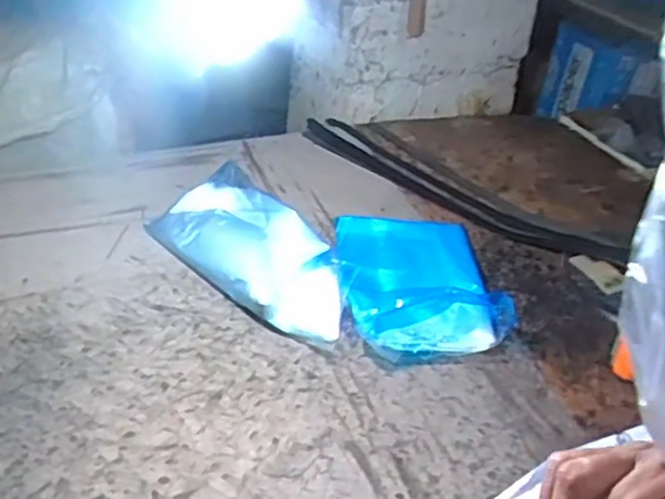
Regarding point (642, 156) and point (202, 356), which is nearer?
point (202, 356)

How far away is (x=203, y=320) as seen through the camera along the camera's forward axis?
3.366 ft

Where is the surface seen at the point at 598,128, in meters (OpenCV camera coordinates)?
(0.624, -0.284, 1.633)

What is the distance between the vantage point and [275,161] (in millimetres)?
1398

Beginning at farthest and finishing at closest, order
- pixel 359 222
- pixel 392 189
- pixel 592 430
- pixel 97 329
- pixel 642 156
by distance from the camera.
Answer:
pixel 642 156
pixel 392 189
pixel 359 222
pixel 97 329
pixel 592 430

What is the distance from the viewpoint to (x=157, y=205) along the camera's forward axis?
123.3cm

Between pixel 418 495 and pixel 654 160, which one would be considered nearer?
pixel 418 495

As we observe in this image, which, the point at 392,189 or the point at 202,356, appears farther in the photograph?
the point at 392,189

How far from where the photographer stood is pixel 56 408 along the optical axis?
2.866 ft

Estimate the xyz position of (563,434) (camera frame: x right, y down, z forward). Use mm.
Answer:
(295, 236, 887)

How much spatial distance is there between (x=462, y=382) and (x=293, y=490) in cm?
29.0

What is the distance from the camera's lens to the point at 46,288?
3.488 ft

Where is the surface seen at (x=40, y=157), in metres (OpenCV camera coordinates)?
(-0.628, -0.197, 1.496)

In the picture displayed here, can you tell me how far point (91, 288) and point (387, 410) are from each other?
0.49 m

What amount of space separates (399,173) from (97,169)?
0.60 metres

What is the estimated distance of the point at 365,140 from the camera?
4.999 ft

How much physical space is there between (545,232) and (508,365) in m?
0.35

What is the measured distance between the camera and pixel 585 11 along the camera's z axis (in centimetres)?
161.2

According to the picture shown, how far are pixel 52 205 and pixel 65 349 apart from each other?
389mm

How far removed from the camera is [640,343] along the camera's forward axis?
0.24 m

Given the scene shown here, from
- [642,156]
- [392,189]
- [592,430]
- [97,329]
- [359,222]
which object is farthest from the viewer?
[642,156]

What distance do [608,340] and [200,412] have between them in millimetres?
591

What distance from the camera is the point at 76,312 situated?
3.374 feet
